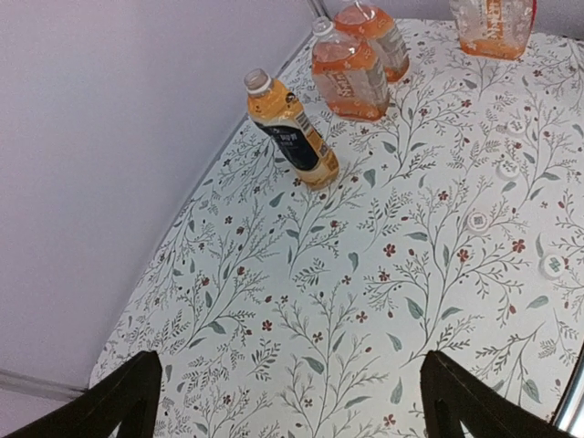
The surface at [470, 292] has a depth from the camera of 31 cm.
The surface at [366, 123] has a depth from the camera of 51 cm.
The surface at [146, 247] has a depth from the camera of 62 cm.
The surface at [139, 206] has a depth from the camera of 58 cm.
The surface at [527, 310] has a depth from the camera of 27 cm.
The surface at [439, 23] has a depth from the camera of 55 cm.
